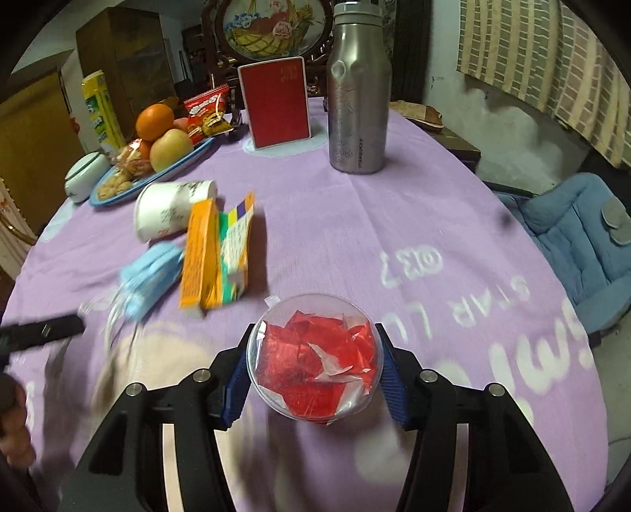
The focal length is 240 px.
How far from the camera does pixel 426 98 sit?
3.781ft

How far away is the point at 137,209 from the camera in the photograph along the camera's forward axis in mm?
193

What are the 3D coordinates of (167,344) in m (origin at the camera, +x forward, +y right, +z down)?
(0.148, -0.110, 0.056)

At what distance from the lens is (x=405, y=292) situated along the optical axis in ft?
0.540

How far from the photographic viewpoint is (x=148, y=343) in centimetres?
14.9

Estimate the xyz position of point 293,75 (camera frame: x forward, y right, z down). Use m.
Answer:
(0.261, -0.033, -0.272)

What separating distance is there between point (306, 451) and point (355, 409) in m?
0.058

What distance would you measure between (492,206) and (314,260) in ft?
0.690

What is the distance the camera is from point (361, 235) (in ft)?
0.665

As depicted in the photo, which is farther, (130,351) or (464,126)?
(464,126)

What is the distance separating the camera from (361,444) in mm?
106

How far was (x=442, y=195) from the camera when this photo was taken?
231 millimetres

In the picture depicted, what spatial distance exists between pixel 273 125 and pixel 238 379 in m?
0.350

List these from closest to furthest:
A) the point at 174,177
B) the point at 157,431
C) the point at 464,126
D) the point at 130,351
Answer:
the point at 157,431 < the point at 130,351 < the point at 174,177 < the point at 464,126

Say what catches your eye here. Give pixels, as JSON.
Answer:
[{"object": "brick-pattern curtain", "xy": [552, 59]}, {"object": "blue padded seat", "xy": [571, 244]}]

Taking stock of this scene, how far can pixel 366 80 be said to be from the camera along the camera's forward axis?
0.181 meters

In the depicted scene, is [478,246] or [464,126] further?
[464,126]

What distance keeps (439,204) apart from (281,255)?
16.8 cm
